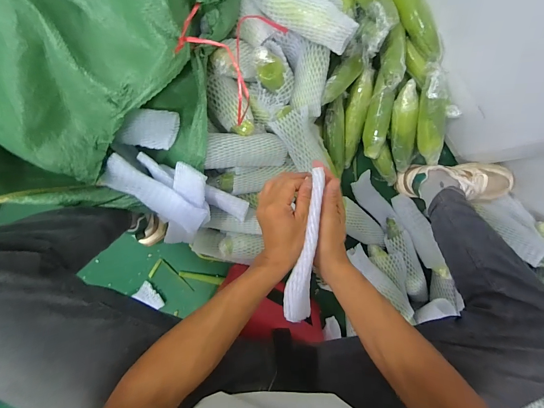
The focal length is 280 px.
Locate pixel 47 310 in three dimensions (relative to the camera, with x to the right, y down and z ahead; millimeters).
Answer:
(-258, 122, 325)

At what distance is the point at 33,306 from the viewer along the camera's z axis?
31.7 cm

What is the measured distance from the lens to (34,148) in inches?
19.37

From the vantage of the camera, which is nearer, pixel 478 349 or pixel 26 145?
pixel 478 349

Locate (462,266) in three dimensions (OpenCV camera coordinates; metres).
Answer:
(0.369, 0.121, 0.547)

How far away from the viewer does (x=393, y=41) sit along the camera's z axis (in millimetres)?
600

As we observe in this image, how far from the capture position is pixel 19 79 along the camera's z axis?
0.432 metres

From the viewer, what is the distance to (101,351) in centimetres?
35.2

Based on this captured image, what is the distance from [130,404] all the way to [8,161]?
1.734 feet

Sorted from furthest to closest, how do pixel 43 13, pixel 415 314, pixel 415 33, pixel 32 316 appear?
pixel 415 314
pixel 415 33
pixel 43 13
pixel 32 316

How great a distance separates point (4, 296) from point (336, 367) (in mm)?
439

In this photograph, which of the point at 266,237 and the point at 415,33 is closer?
the point at 266,237

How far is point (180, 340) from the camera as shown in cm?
35.4

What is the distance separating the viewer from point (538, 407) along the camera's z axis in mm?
662

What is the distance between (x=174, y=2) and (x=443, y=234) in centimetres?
65.9

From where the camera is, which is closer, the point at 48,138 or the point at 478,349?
the point at 478,349

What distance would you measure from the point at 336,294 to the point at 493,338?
0.804 ft

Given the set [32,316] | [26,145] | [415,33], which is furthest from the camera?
[415,33]

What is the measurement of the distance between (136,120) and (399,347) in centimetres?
58.7

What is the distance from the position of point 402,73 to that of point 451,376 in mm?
542

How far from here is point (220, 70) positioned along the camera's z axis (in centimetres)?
55.2

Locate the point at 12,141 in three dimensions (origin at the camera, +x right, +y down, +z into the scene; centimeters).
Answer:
(-45.5, -11.0, 49.5)

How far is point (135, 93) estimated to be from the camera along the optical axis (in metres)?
0.428
